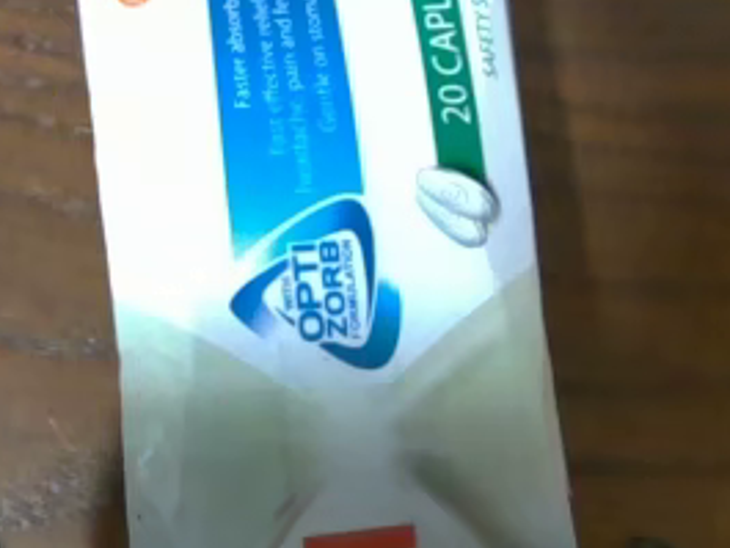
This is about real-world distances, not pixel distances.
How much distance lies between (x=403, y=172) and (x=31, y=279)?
0.053 m

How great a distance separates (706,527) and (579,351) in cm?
2.9

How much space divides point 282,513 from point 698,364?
0.067 meters

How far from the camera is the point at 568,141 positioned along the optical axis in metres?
0.130

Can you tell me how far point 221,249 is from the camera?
0.312 ft

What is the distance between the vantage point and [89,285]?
0.389 ft

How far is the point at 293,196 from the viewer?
0.318 ft

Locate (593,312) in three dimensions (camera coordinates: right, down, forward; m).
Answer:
(0.032, 0.005, 0.127)

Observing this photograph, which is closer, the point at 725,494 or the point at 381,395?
the point at 381,395

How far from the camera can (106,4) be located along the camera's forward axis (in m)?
0.100

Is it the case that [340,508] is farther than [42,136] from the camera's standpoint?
No

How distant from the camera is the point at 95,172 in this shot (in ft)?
0.396

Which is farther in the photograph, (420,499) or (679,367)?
(679,367)

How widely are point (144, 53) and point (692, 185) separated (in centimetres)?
8.0

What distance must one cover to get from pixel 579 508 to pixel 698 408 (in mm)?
22

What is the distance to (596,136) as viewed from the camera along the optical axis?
131 mm

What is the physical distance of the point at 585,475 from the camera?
0.404 ft

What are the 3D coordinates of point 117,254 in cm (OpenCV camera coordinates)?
(-2.7, -0.2, 9.5)

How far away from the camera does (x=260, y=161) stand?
0.097 m

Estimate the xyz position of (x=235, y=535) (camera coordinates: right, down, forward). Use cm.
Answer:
(-1.3, 2.6, 8.9)
